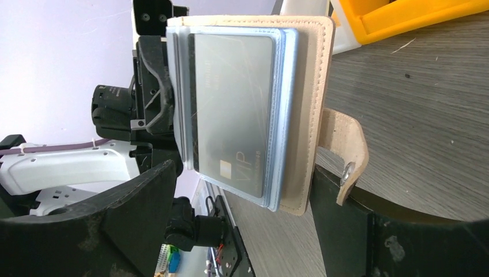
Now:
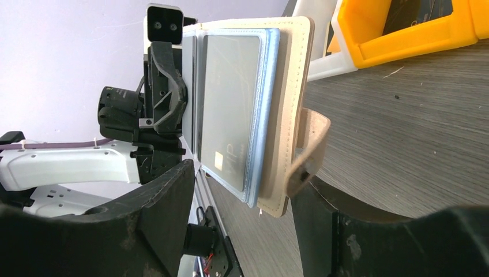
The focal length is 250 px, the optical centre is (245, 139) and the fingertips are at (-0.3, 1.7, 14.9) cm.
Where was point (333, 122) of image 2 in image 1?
[337, 106]
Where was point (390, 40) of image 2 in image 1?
[397, 8]
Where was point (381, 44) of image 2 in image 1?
[387, 13]
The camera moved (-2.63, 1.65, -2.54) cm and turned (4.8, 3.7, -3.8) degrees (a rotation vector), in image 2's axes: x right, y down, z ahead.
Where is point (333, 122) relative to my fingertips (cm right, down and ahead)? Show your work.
In image 1: (337, 106)
Lens distortion: small
Without the rotation = (337, 106) rotated by (-4.8, -3.7, 3.8) degrees = (320, 133)
Shift in x = 320 - 333 = -13 px
Pixels from centre = 320 - 245 = 75 px
Depth = (focal length * move right - pixels from centre * move ahead) / shift = (250 * (-2.63) - 75 * (-2.54)) / (-13) = (-657.5 - (-190.5)) / (-13) = -467 / (-13) = 35.9 cm
Right of the camera = (x - centre x) * depth / focal length = (333 - 245) * 35.9 / 250 = 12.6 cm
Down from the camera = (y - centre y) * depth / focal length = (122 - 139) * 35.9 / 250 = -2.4 cm
From the fingertips = (right, down, depth) - fingertips = (12.6, -2.4, 35.9) - (-0.3, 1.7, 14.9) = (12.9, -4.1, 21.0) cm
Is that point where the fingertips would close? no
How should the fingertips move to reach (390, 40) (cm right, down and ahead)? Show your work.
In image 1: (397, 8)
Lens distortion: small
Without the rotation = (397, 8) rotated by (-4.8, -3.7, 3.8) degrees = (378, 47)
Shift in x = 378 - 390 = -12 px
Pixels from centre = 378 - 245 = 133 px
Depth = (focal length * move right - pixels from centre * move ahead) / shift = (250 * (-2.63) - 133 * (-2.54)) / (-12) = (-657.5 - (-337.82)) / (-12) = -319.68 / (-12) = 26.6 cm
Right of the camera ≈ 15.5 cm
Down from the camera ≈ -10.7 cm
From the fingertips = (right, down, depth) - fingertips = (15.5, -10.7, 26.6) - (-0.3, 1.7, 14.9) = (15.8, -12.4, 11.7) cm
Is that point where the fingertips would close? no
